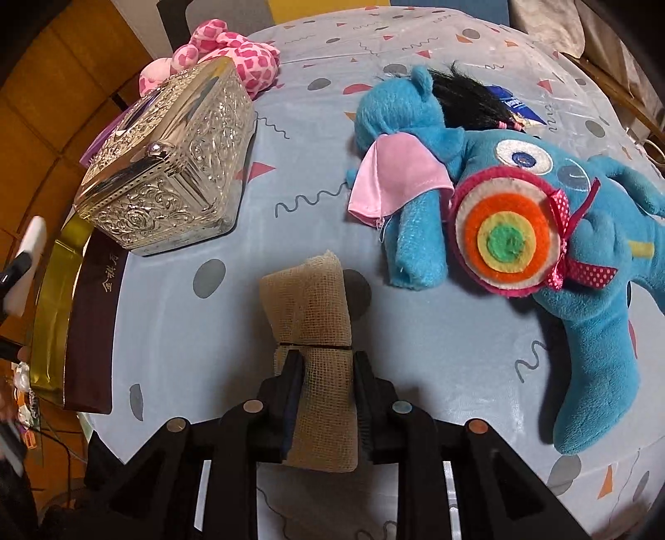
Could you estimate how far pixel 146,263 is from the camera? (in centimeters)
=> 19.7 cm
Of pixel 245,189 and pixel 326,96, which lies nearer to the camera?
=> pixel 245,189
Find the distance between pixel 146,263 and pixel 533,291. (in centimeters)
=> 28.9 cm
